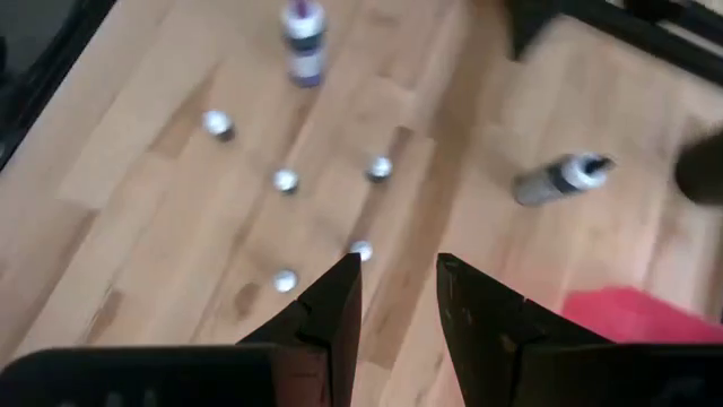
Operator: distance pixel x=151, y=118 and pixel x=51, y=62
A: 10.7 centimetres
B: 5.9 centimetres
Robot: A: 10.7 centimetres
Operator: How far from the camera would you say pixel x=151, y=118 is?
A: 60.9 centimetres
B: 35.6 centimetres
Robot: B: 35.6 centimetres
Operator: What's the depth to pixel x=367, y=206?
A: 67.1 centimetres
B: 20.1 centimetres
C: 11.0 centimetres
D: 36.8 centimetres
Robot: D: 36.8 centimetres
Operator: How distant is pixel x=208, y=101 from pixel x=328, y=147?
A: 6.3 centimetres
B: 12.8 centimetres
Robot: B: 12.8 centimetres
Operator: What is the depth value of pixel x=51, y=62?
A: 34.9 centimetres
B: 16.8 centimetres
Robot: A: 34.9 centimetres
